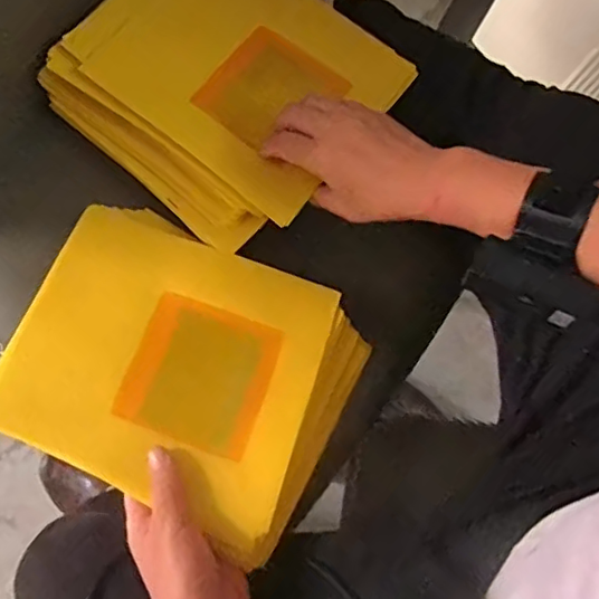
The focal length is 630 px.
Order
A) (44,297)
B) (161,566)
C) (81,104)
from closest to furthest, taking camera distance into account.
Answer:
(161,566) → (44,297) → (81,104)

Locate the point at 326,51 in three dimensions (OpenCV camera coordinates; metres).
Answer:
(0.024, -0.220, 0.542)

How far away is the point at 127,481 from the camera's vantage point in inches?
17.79

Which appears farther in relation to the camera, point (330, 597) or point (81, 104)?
point (81, 104)

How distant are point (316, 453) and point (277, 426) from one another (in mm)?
38

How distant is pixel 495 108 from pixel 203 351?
325 mm

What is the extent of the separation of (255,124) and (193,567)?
329mm

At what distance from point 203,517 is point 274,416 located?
84 mm

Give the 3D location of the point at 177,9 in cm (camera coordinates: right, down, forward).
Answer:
(-10.9, -25.8, 52.9)

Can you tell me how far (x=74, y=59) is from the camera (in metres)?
0.506

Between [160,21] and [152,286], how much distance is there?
9.28 inches

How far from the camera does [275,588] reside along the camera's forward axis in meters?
0.449

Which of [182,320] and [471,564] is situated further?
[182,320]

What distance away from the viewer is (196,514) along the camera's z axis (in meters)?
0.448

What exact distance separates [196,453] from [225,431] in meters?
0.026

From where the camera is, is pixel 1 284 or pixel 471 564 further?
pixel 1 284

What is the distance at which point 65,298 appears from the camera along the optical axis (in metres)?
0.475

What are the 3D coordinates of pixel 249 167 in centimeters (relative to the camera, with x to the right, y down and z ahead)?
(-4.1, -10.9, 50.6)

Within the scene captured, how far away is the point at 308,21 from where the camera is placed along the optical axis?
1.781 ft

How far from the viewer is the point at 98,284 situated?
48.8 cm

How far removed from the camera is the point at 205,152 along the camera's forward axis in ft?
1.637

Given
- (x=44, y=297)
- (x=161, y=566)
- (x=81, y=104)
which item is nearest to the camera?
(x=161, y=566)

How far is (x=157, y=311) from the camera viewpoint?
49.8 centimetres
